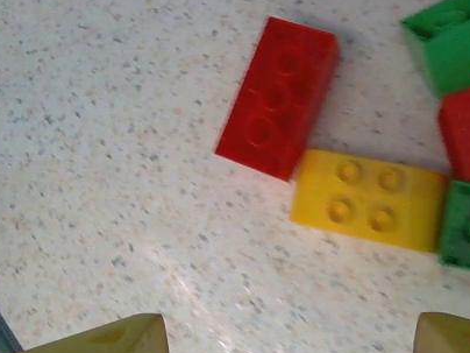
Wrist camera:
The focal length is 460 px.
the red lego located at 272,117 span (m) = 0.064
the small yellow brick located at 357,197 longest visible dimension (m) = 0.059
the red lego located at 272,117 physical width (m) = 0.034
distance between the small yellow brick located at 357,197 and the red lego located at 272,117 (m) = 0.048
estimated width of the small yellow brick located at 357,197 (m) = 0.030
